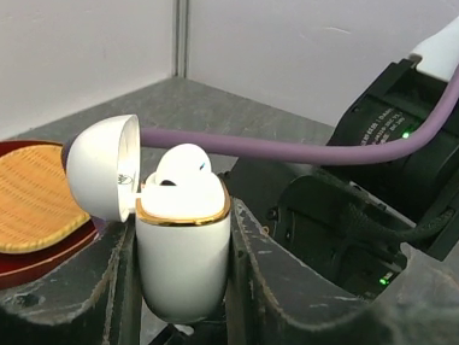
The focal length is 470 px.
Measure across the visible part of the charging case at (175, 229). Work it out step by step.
Actual size ≈ 5.2 cm
Opposite edges: (101, 122), (222, 298)
Size in the image = √((222 - 101)² + (298 - 122)²) = 214 px
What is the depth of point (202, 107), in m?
0.933
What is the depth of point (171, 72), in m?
1.118
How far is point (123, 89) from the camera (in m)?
1.013
